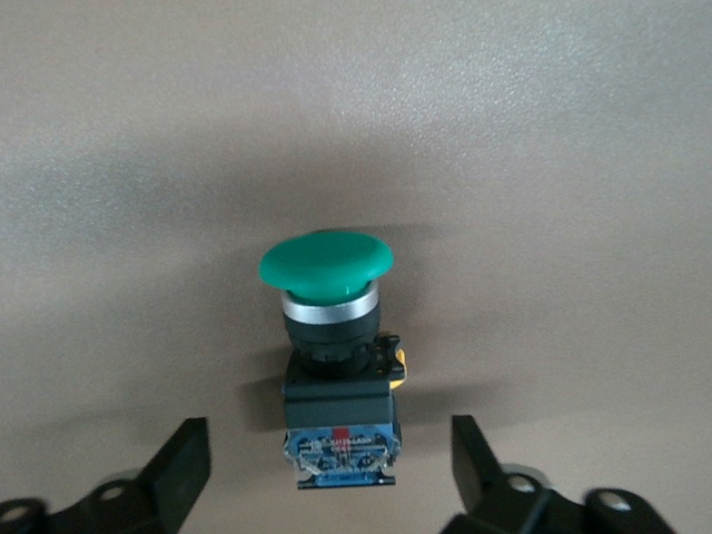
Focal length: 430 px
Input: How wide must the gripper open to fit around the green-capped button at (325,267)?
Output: 3.7 cm
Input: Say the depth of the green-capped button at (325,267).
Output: 11.9 cm
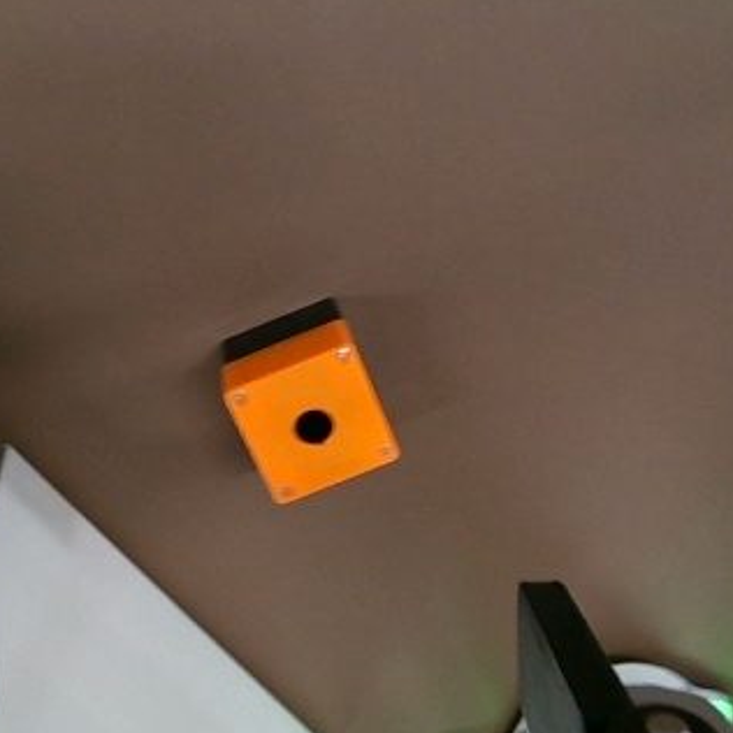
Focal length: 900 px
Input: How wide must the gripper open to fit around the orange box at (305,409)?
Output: 7.3 cm
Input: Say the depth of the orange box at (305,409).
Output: 47.7 cm
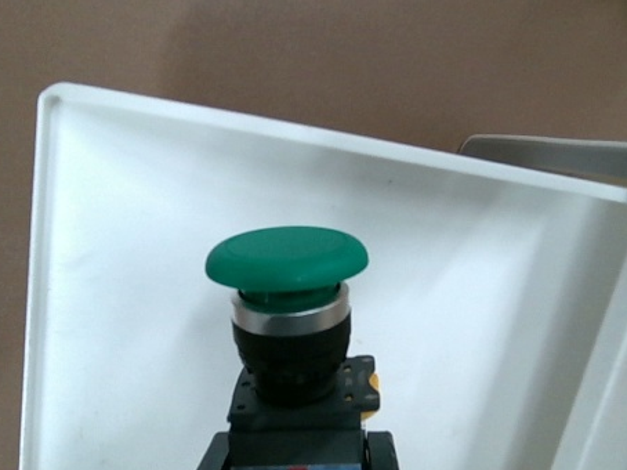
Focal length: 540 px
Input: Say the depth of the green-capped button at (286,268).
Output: 11.8 cm
